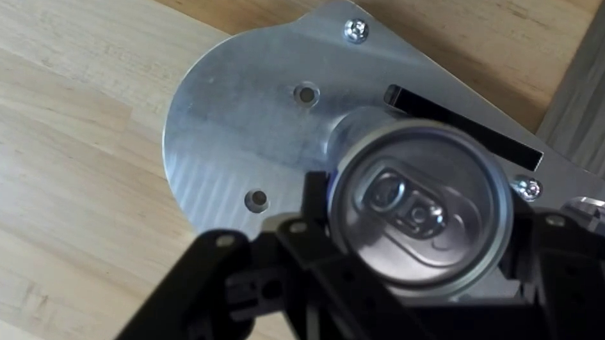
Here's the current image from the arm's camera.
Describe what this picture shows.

A black gripper is around a silver drink can, seen from above, over a flat metal plate with screws and holes on a wooden surface.

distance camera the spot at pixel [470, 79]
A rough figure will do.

289 millimeters

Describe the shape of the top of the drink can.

The top of the can is round, with a raised rim.

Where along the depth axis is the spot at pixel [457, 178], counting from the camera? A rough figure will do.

154 millimeters

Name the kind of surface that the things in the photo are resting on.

A light wooden surface

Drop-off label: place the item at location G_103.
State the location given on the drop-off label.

G_103

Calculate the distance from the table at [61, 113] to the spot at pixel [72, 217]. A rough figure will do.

69 millimeters

